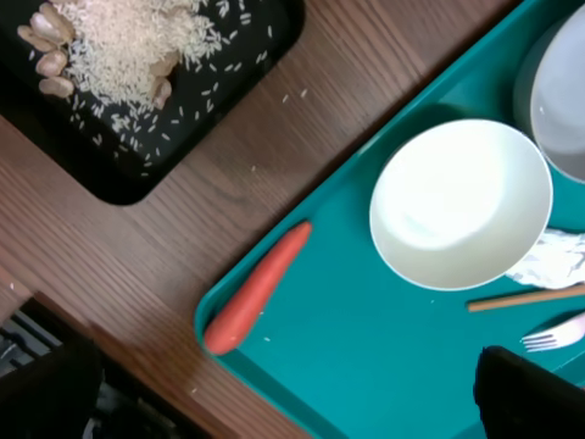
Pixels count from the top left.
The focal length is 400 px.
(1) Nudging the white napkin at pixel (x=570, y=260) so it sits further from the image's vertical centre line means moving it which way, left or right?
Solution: right
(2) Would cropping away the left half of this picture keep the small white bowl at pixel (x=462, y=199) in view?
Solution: yes
